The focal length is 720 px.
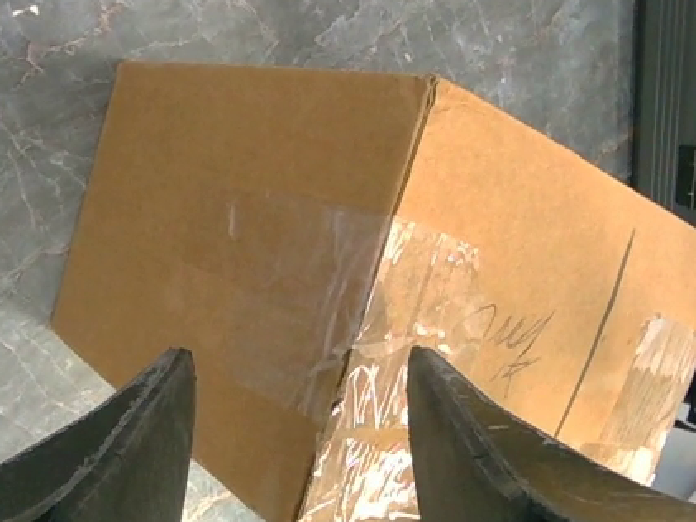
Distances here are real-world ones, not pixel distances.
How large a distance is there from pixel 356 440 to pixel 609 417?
0.390 ft

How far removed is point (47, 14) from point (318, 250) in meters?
0.15

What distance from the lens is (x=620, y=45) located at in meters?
0.49

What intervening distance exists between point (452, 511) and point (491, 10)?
35.3 cm

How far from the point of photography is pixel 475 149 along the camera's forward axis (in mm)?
162

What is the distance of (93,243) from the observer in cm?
25.6

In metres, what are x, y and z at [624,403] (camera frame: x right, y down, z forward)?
(0.092, 0.048, 0.245)

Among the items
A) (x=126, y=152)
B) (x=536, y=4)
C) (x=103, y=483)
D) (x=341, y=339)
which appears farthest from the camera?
(x=536, y=4)

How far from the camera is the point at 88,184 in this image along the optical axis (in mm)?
269

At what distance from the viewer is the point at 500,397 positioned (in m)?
0.19

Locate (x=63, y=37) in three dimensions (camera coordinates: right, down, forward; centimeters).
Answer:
(-10.3, -8.1, 25.2)

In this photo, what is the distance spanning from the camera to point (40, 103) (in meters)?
0.25

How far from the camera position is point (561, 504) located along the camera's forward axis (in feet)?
0.23

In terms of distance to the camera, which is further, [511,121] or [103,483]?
[511,121]

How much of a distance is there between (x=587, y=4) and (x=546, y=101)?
6.7 cm

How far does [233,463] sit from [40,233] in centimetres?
14.0

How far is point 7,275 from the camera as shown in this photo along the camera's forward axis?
0.26 m

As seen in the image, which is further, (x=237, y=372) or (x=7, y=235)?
(x=7, y=235)

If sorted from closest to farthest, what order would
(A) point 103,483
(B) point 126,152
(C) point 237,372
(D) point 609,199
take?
(A) point 103,483 → (C) point 237,372 → (D) point 609,199 → (B) point 126,152

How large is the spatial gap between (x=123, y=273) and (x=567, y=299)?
5.50 inches

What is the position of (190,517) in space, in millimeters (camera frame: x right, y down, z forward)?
(-77, 126, 345)

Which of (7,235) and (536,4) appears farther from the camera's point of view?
(536,4)

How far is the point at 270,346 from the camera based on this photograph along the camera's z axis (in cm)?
17.1
